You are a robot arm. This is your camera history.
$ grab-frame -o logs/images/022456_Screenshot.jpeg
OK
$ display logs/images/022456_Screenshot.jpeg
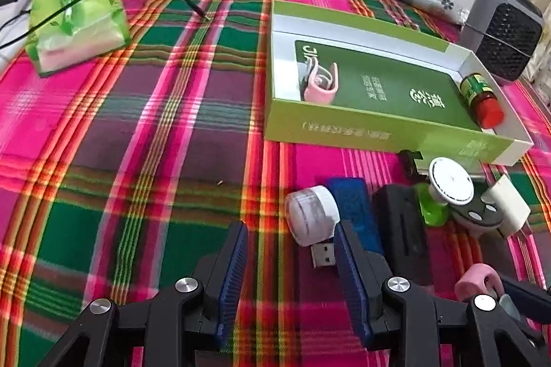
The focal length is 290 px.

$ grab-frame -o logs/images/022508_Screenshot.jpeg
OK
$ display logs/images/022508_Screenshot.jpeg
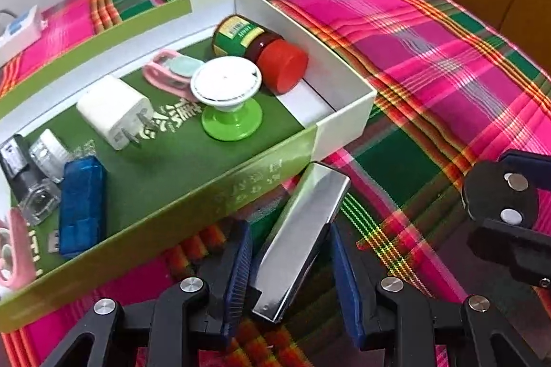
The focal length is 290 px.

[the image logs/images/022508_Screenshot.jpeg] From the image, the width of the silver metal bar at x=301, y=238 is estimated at 21 mm.
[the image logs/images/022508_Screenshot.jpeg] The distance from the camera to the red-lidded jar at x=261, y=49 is 152 mm.
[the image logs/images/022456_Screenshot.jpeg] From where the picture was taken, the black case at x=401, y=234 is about 139 mm away.
